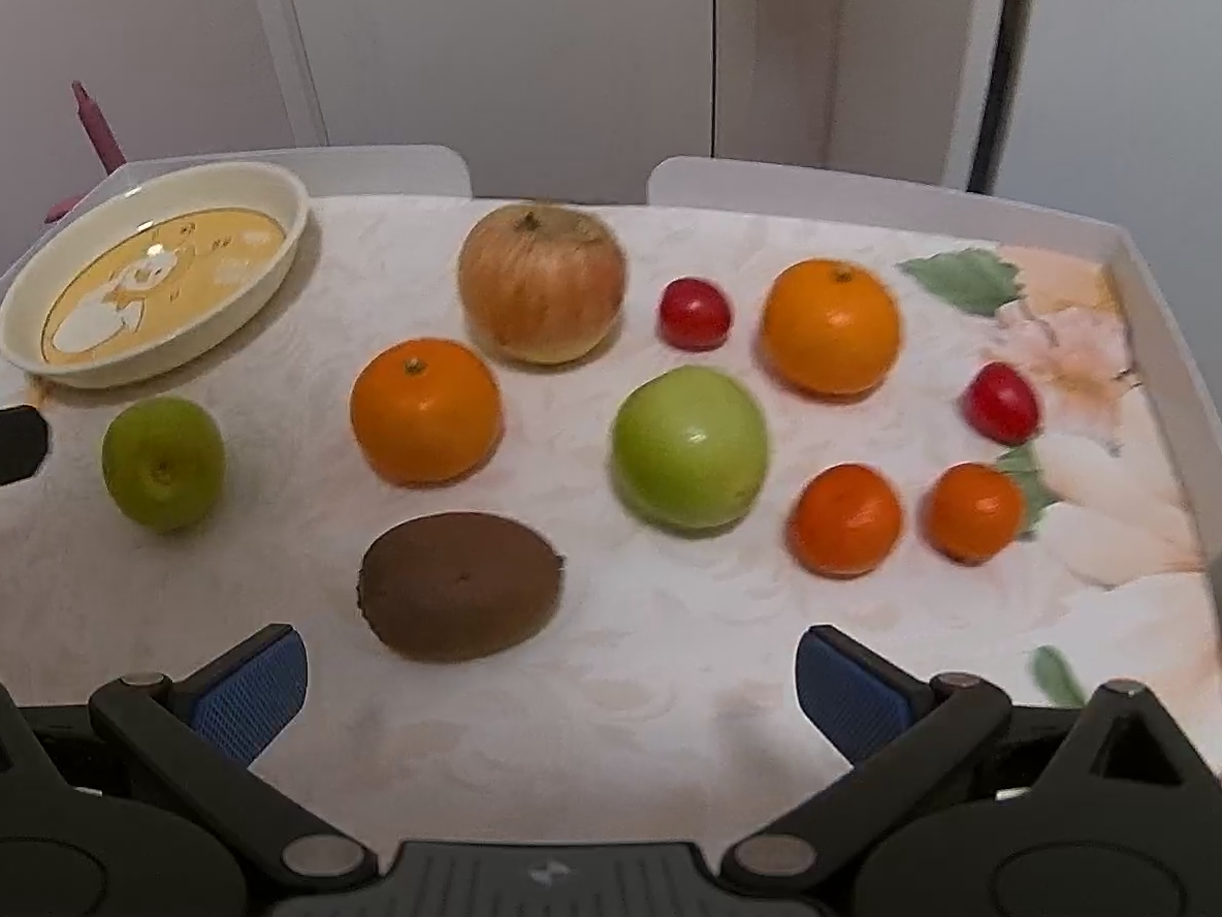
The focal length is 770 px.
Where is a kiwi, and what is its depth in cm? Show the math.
Position in the image: (446, 587)
Edges: (358, 587), (560, 587)
Size in the image = 560 − 358 = 202 px
Real size ≈ 6.4 cm
Depth = focal length × real size ÷ size in the image = 770 × 6.4 ÷ 202 = 24.4 cm
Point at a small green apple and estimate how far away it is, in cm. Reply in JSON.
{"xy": [165, 451], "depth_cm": 27.0}
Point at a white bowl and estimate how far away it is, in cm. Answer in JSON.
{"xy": [257, 185], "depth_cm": 44.0}
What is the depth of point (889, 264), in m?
0.37
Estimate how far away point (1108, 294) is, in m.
0.33
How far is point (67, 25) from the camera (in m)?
0.79
